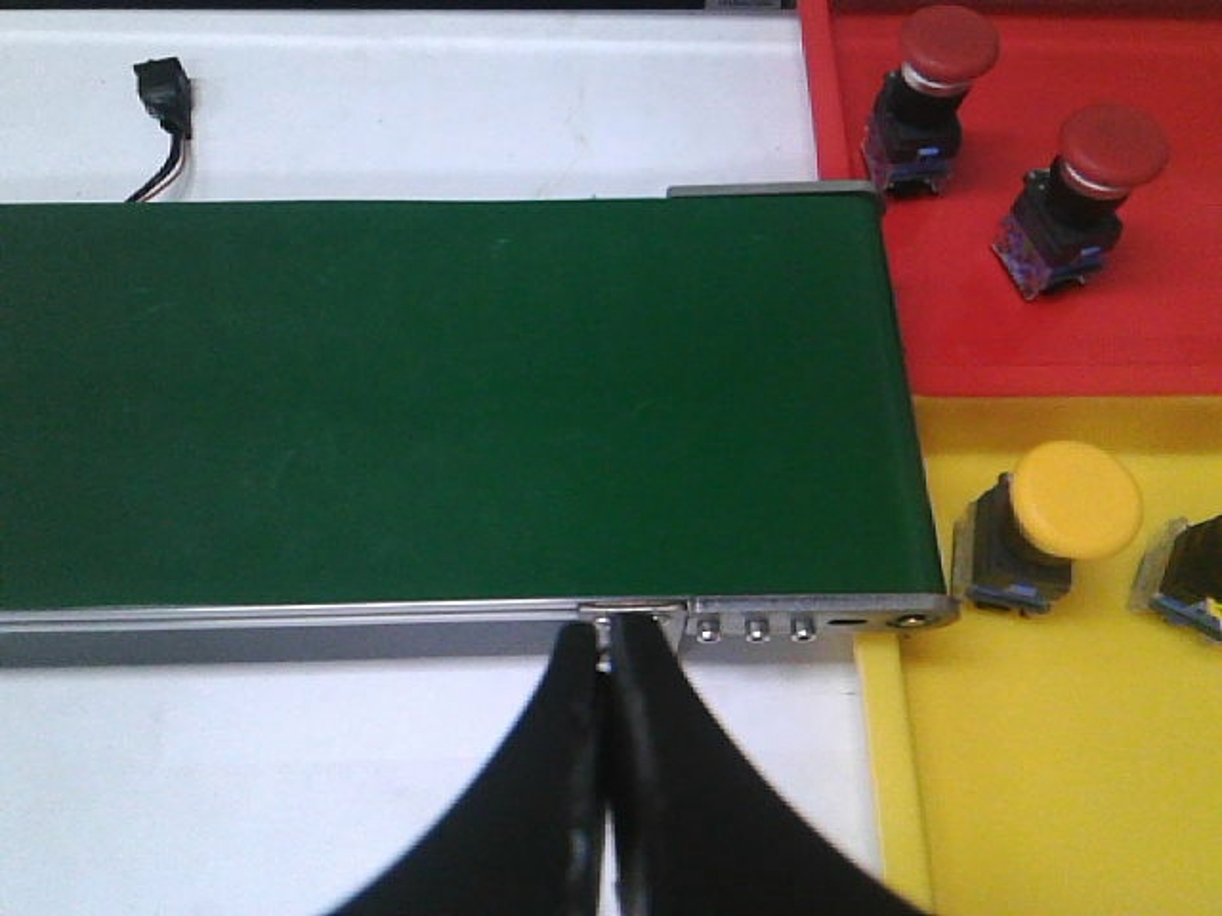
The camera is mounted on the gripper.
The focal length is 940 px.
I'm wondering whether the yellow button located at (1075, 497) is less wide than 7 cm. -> yes
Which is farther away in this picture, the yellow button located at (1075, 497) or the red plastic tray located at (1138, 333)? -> the red plastic tray
